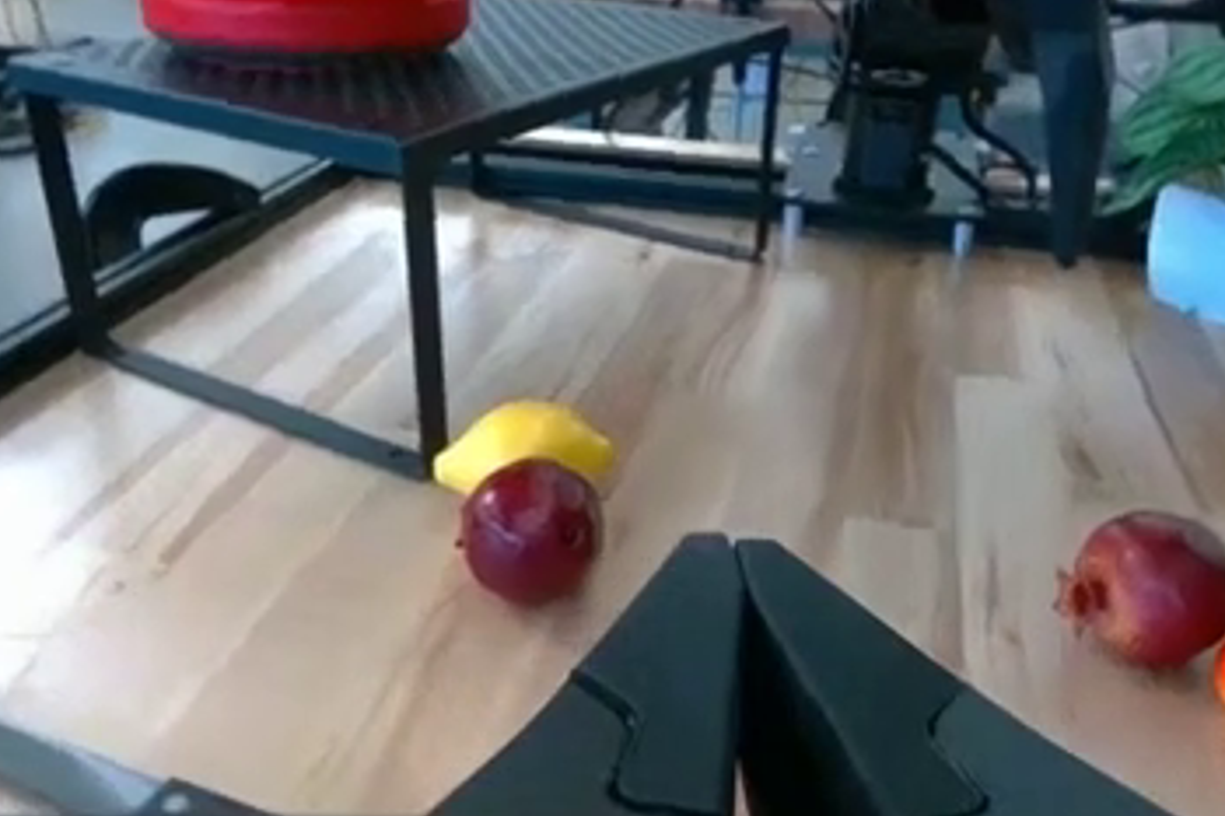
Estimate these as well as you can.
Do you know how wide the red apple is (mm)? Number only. 45
